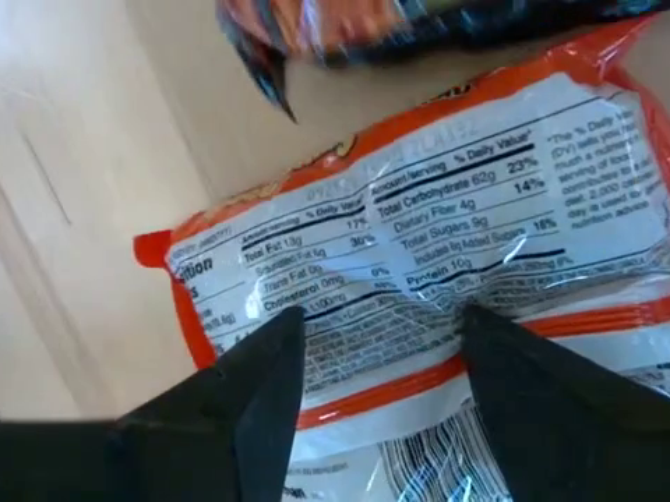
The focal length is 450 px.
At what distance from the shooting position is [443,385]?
0.11 m

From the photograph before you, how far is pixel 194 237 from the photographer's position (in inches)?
4.73

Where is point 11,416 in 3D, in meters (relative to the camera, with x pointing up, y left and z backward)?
(-0.083, 0.161, -0.228)

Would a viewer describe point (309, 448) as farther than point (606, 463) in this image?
Yes

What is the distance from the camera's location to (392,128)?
9.9 centimetres

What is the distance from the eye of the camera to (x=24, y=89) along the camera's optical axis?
162 mm

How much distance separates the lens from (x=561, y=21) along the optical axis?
9.3 cm

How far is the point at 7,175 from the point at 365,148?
15.4cm

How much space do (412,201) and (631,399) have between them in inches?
2.12

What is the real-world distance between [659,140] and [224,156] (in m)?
0.11

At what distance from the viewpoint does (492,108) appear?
0.295 feet

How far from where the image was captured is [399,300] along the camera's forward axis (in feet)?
0.35

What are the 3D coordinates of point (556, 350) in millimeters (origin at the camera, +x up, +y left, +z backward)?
(-18, -39, -78)

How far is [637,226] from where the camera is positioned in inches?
3.44

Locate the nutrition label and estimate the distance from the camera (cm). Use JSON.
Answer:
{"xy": [461, 237], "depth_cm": 9.7}

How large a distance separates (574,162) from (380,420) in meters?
0.08

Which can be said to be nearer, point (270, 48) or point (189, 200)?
point (270, 48)

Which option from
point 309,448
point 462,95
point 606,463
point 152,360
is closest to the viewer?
point 606,463
